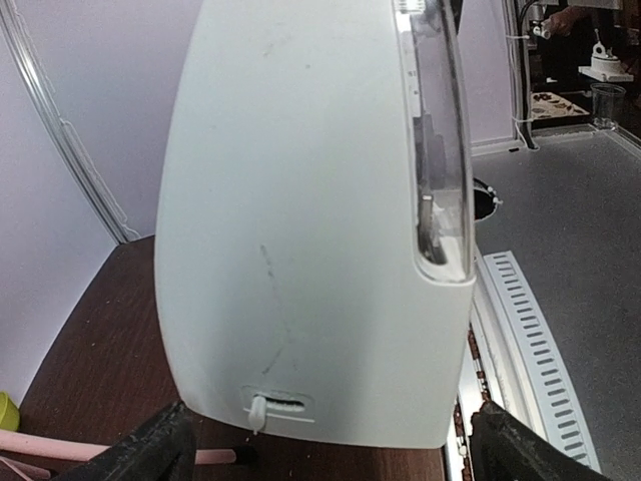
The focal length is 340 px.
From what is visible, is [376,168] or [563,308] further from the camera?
[563,308]

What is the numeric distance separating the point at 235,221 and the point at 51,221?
32.04 inches

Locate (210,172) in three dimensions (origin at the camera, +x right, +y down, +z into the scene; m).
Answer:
(-0.029, -0.019, 0.078)

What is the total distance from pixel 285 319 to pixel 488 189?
500 mm

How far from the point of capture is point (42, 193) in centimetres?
57.8

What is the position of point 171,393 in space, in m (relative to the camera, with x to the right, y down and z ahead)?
(-0.198, 0.178, 0.366)

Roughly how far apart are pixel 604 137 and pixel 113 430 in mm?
1009

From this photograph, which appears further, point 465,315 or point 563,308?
point 563,308

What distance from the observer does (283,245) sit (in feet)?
0.258

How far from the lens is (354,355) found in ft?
0.281

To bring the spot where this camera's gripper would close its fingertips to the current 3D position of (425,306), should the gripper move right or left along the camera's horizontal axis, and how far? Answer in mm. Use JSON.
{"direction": "right", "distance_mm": 22}

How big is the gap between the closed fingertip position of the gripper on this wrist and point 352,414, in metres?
0.007

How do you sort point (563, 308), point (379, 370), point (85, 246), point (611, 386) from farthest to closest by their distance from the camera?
point (85, 246) → point (563, 308) → point (611, 386) → point (379, 370)

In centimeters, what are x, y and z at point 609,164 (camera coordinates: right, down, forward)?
(51.4, -15.8, 45.8)

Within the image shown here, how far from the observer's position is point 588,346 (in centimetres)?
26.0

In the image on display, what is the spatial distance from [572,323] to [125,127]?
875mm

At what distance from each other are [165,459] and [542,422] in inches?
11.42

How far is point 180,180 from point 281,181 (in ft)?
0.094

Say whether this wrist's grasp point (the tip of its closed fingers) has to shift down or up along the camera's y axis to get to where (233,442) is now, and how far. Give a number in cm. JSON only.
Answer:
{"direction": "down", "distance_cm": 14.3}

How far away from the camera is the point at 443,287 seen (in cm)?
7.6

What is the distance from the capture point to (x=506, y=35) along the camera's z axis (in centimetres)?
48.3

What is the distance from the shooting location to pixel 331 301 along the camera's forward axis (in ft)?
0.266

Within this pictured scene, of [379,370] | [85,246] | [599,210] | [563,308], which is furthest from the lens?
[85,246]

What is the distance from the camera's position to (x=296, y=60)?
6.5 centimetres

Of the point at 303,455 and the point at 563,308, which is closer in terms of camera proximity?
the point at 303,455

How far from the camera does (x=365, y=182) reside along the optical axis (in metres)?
0.071

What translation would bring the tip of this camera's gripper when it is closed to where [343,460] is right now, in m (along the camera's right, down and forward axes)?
(0.011, 0.133, 0.168)
